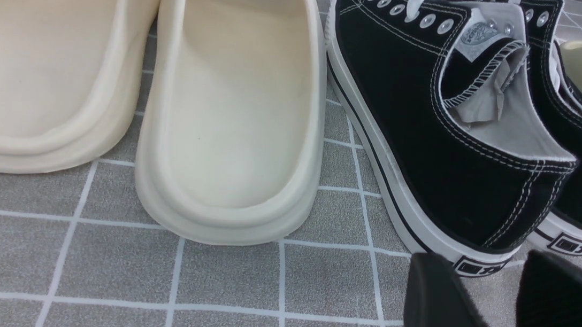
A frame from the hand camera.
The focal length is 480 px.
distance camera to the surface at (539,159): 19.8 cm
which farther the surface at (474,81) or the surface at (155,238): The surface at (474,81)
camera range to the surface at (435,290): 9.6 cm
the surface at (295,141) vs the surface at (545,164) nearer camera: The surface at (545,164)
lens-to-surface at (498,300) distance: 25.0 cm
